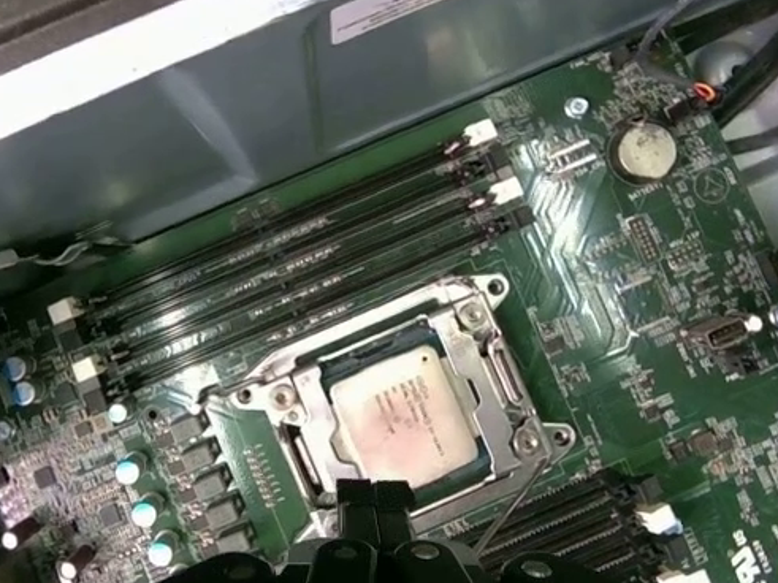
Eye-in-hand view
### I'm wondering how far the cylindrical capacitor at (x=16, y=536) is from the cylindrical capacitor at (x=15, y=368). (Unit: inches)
Between the cylindrical capacitor at (x=15, y=368) and the cylindrical capacitor at (x=16, y=536), the distance is 2 inches.

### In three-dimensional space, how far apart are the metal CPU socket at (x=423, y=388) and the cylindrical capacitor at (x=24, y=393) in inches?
The estimated distance from the cylindrical capacitor at (x=24, y=393) to the metal CPU socket at (x=423, y=388) is 5 inches.

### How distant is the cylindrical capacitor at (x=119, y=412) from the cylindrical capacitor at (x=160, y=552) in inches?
Between the cylindrical capacitor at (x=160, y=552) and the cylindrical capacitor at (x=119, y=412), the distance is 2 inches.

